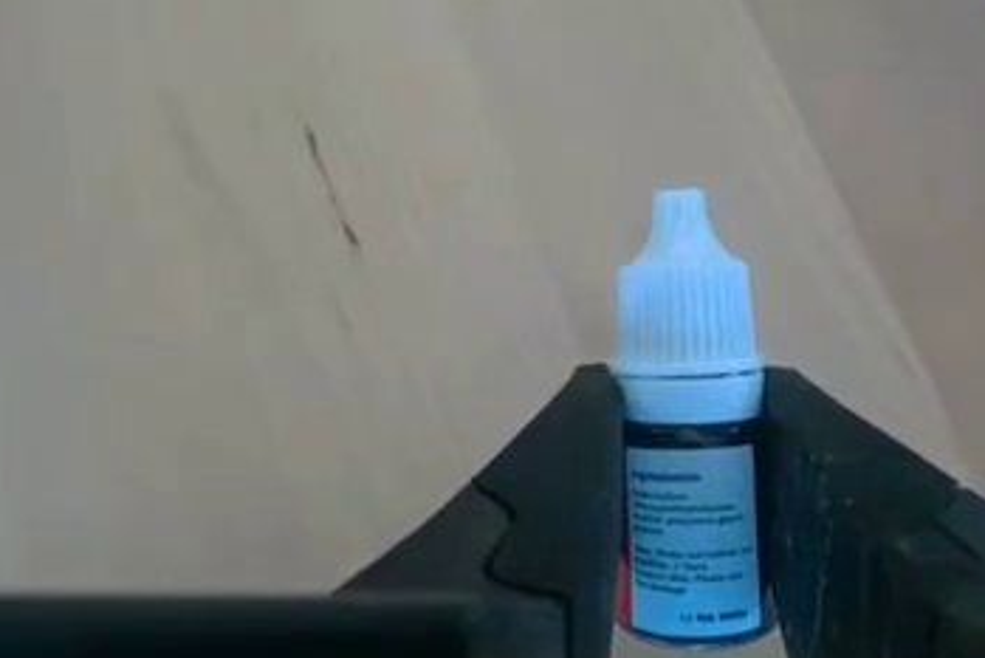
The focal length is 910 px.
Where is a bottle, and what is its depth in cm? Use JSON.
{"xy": [692, 362], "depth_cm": 9.5}
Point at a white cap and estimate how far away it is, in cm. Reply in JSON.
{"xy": [684, 280], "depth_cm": 9.7}
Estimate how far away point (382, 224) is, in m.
0.137
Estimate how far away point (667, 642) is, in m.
0.095
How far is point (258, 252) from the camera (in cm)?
13.4
